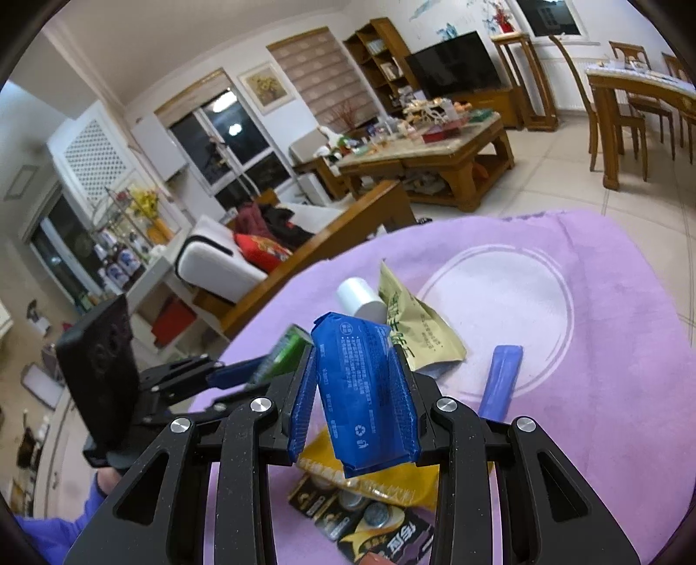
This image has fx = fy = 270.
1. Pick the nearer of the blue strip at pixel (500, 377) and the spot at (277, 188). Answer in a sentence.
For the blue strip at pixel (500, 377) versus the spot at (277, 188), closer to the camera is the blue strip at pixel (500, 377).
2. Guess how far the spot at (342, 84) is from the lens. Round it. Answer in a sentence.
The z-distance from the camera to the spot at (342, 84) is 3.2 meters.
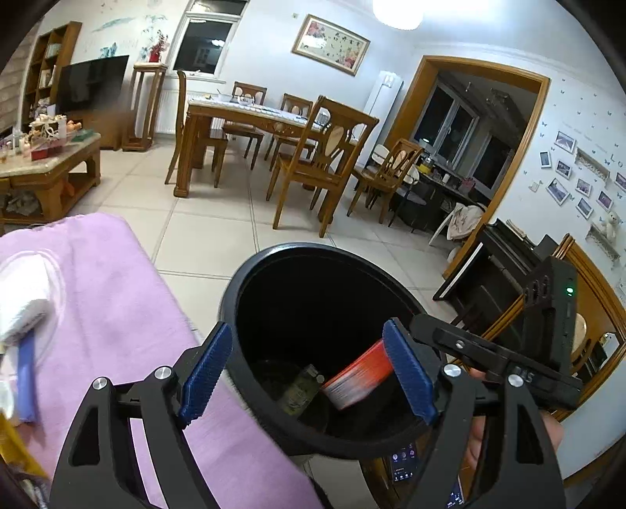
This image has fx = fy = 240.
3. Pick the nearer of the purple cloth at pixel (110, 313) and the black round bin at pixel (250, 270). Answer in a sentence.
For the purple cloth at pixel (110, 313) versus the black round bin at pixel (250, 270), closer to the camera is the purple cloth.
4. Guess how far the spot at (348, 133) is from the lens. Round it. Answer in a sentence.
The z-distance from the camera to the spot at (348, 133) is 1.5 meters.
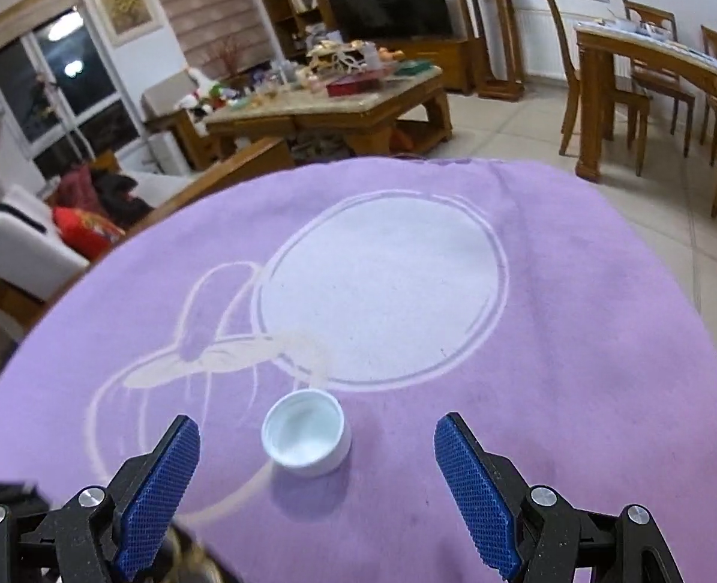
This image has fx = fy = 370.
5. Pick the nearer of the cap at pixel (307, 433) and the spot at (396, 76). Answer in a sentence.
For the cap at pixel (307, 433) versus the spot at (396, 76), closer to the camera is the cap at pixel (307, 433).
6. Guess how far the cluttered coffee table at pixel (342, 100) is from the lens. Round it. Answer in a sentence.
The z-distance from the camera to the cluttered coffee table at pixel (342, 100) is 1.6 meters.
